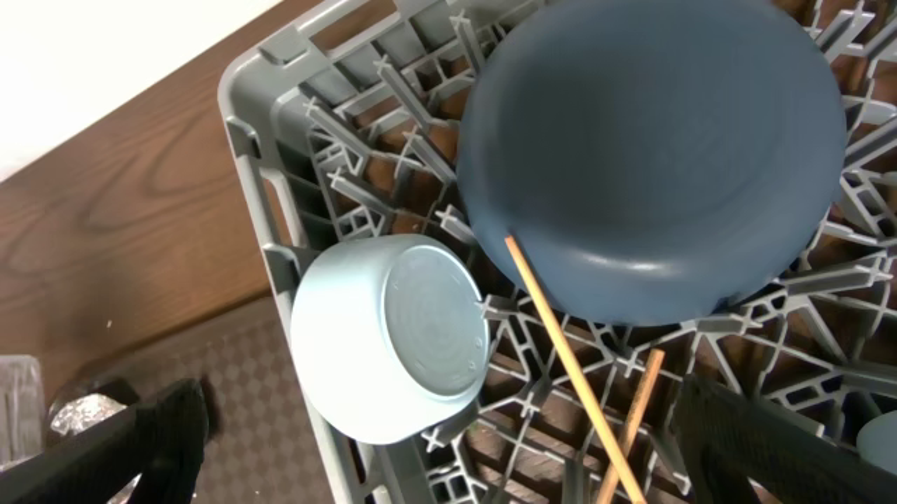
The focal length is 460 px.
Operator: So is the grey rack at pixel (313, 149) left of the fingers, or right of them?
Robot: Left.
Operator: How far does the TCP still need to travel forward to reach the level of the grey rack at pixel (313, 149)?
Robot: 30.1 cm.
